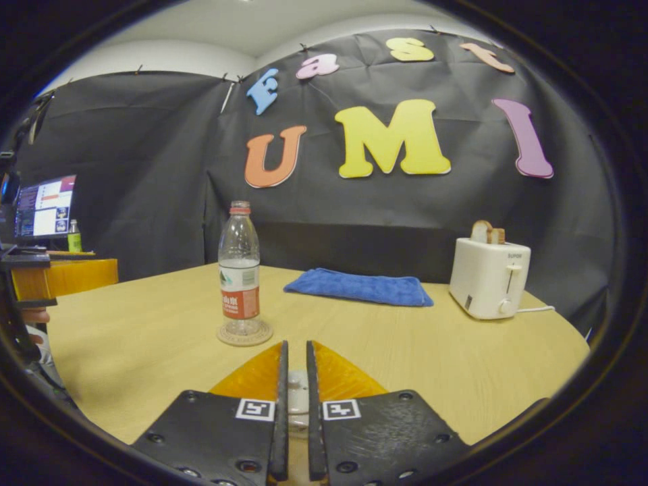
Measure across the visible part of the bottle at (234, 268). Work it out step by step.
Physical span ~ 6.0 cm
Endpoints: (219, 269), (259, 268)
Span in the image = sqrt((259 - 219)**2 + (269 - 268)**2) = 40 px
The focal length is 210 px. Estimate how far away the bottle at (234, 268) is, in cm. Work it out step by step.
Depth = focal length * physical span / span in the image = 210 * 6.0 / 40 = 31.5 cm
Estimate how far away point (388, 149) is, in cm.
55.9
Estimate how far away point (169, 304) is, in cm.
41.0
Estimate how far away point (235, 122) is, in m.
0.92
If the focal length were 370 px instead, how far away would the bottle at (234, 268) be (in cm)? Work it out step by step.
Depth = focal length * physical span / span in the image = 370 * 6.0 / 40 = 55.5 cm
